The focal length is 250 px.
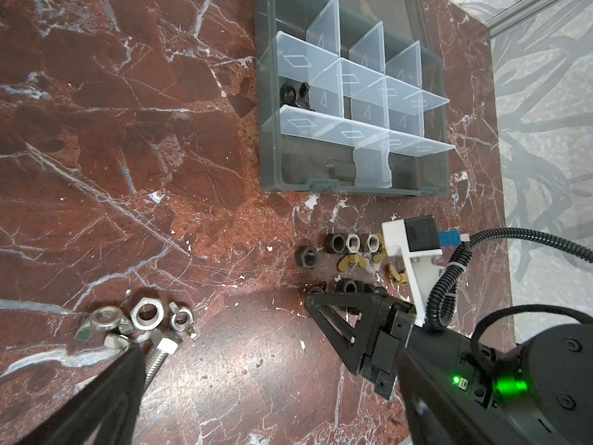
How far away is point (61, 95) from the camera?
177mm

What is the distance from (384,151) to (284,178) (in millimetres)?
124

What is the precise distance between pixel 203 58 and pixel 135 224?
0.17 m

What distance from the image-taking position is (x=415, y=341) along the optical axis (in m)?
0.22

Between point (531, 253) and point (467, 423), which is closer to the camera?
point (467, 423)

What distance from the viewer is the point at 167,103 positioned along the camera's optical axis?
0.22m

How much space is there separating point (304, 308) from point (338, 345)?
0.05m

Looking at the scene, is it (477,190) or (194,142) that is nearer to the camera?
(194,142)

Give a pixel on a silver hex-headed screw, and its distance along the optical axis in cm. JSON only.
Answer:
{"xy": [159, 347], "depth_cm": 18.9}

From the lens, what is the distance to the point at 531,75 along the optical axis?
24.42 inches

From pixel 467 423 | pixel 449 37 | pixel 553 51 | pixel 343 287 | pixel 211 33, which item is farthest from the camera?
pixel 553 51

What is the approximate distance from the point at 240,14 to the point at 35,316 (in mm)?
321

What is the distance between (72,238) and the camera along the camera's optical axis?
0.18 m

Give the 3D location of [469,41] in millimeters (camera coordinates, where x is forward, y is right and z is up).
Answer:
(569, 367, 362)

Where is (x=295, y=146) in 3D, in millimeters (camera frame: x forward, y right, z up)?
(298, -2, 85)

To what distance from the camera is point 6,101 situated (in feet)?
0.52

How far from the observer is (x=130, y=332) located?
192 mm

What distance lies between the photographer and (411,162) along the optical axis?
0.43 m
